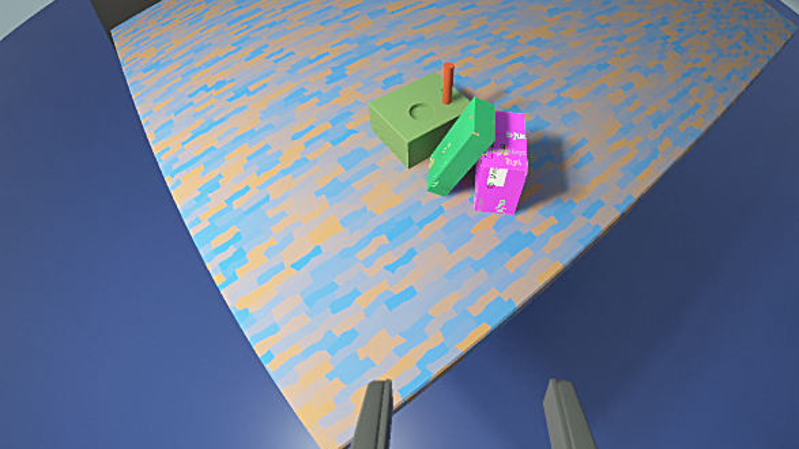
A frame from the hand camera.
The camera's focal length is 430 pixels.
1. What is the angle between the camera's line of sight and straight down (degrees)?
31 deg
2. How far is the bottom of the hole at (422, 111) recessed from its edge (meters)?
0.005 meters
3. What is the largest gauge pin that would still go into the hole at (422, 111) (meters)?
0.026 meters
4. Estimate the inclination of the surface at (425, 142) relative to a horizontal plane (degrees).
89 deg
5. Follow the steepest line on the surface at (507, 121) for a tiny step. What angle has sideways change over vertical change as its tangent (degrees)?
90 deg
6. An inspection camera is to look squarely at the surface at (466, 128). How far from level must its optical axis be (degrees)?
23 deg
